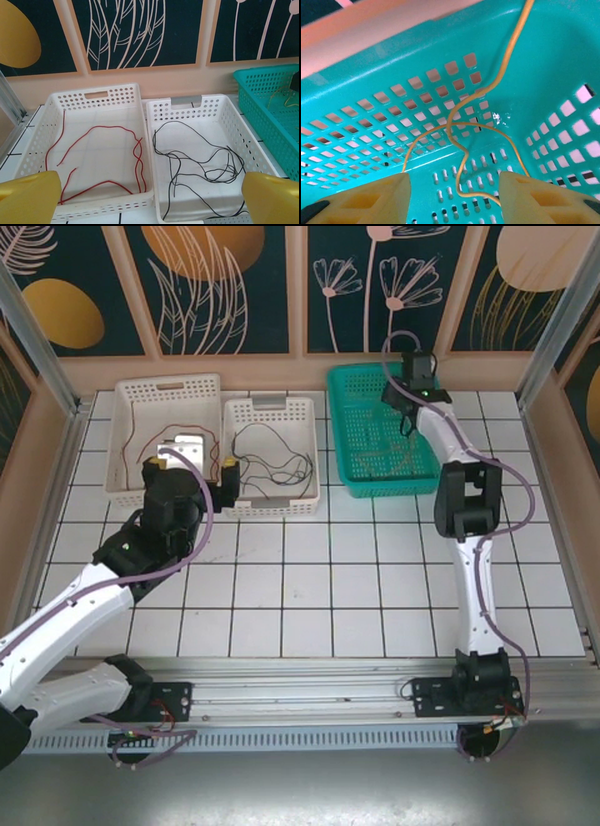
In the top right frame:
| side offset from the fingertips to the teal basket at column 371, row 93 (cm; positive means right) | -4.4 |
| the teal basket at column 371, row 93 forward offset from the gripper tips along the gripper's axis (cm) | 2.4 |
